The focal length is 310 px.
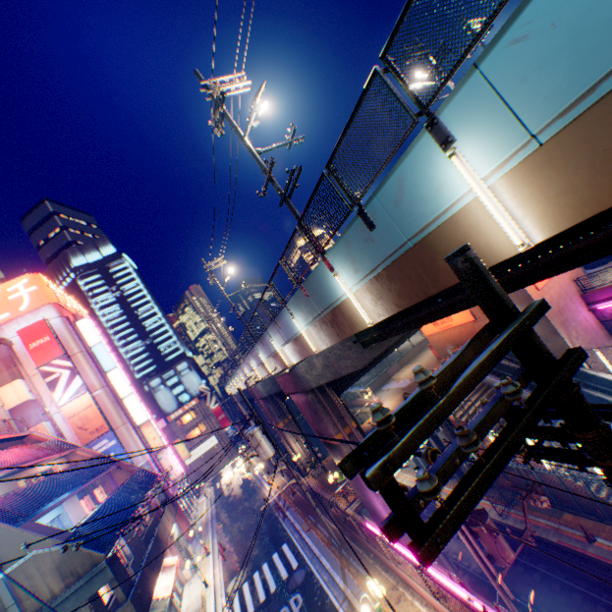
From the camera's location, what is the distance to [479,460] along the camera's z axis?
180cm

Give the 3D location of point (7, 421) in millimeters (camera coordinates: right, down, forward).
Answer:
(-24762, 9624, 26095)

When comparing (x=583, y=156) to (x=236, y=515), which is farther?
(x=236, y=515)

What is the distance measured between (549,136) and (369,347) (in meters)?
14.6

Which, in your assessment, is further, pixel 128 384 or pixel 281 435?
pixel 128 384

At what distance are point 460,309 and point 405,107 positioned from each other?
305 inches

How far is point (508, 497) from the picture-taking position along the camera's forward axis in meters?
20.8

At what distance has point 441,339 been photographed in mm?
31575

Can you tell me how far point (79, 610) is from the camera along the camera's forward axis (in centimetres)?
1237

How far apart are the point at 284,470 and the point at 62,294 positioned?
33668 millimetres

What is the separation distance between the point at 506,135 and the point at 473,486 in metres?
4.59

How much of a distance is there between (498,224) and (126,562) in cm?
2402

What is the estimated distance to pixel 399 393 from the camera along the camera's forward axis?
32.0m

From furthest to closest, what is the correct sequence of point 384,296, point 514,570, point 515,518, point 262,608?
point 515,518 → point 514,570 → point 262,608 → point 384,296

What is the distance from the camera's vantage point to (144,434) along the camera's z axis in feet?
113

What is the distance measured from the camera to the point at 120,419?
107 feet

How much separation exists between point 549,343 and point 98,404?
41.0m

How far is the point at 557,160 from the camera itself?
13.2ft

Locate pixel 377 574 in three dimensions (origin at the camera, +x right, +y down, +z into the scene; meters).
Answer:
(3.12, 11.60, 13.61)

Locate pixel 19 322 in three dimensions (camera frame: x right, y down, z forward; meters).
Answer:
(-29.71, 1.73, 32.58)

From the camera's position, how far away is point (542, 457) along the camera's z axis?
291 cm

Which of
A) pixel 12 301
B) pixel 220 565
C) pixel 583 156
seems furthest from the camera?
pixel 12 301

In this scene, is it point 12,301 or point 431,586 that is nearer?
point 431,586
